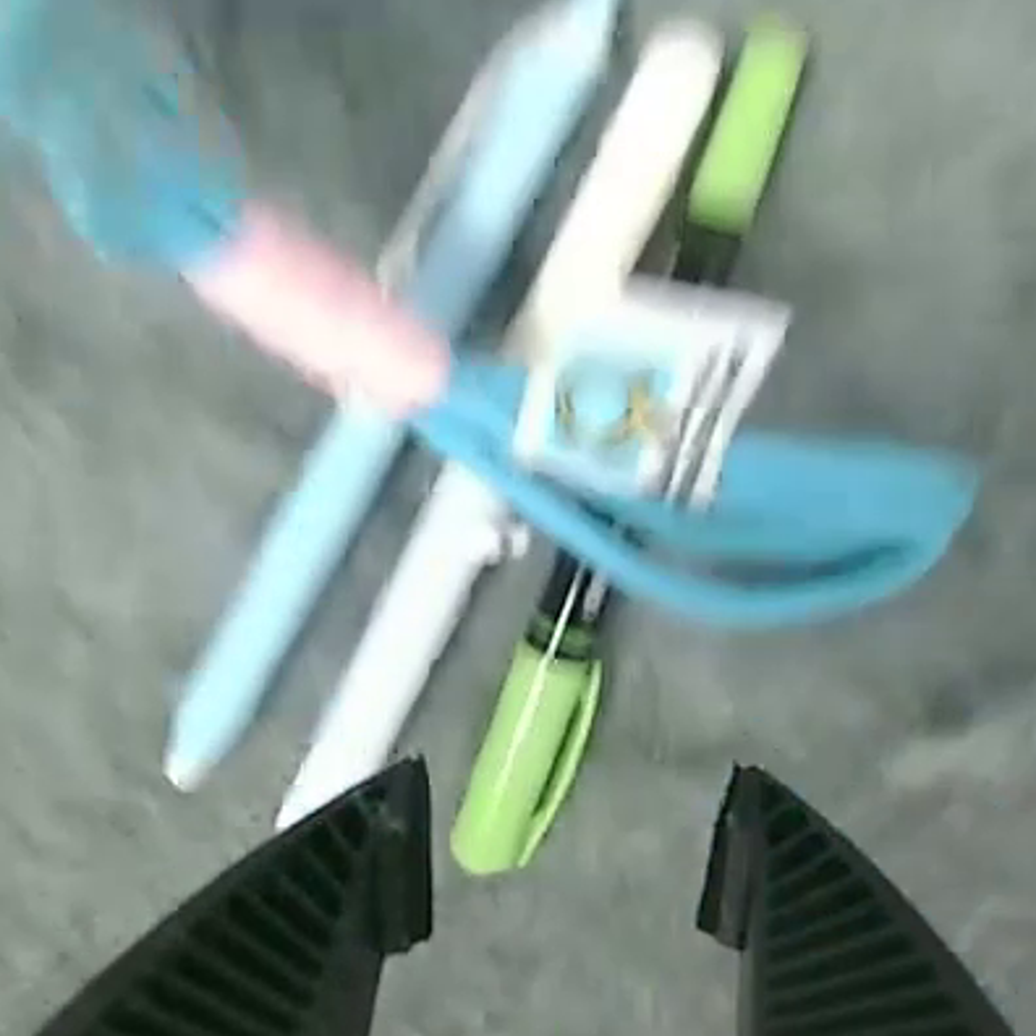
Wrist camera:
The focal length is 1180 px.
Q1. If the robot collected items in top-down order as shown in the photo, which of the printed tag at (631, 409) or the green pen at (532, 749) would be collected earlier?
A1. The printed tag

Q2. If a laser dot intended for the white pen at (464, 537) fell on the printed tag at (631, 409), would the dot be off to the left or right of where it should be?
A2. Right

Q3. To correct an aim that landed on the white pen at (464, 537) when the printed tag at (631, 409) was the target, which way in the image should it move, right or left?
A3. Right

